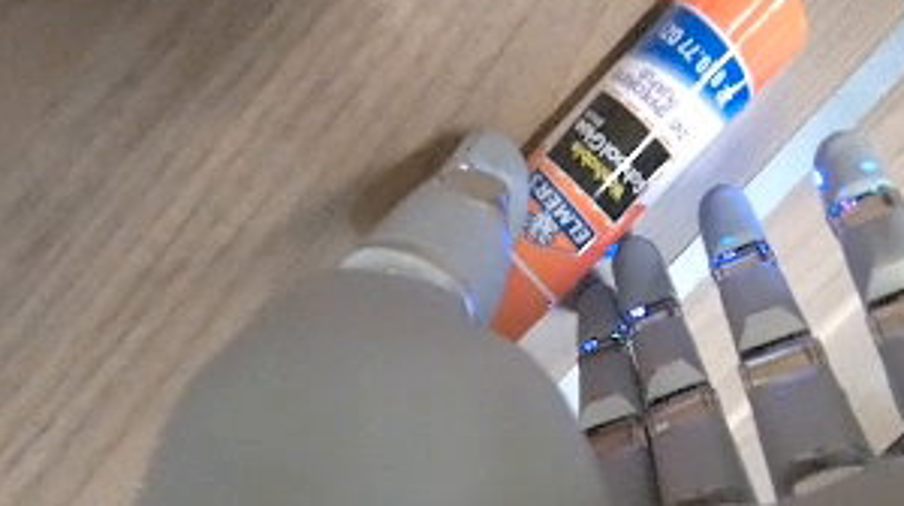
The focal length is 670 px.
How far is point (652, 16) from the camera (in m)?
0.156
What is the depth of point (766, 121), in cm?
19.6
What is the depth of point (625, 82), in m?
0.146
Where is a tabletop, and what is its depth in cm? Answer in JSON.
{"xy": [19, 124], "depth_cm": 11.0}
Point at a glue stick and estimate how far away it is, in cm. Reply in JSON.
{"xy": [625, 134], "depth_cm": 14.5}
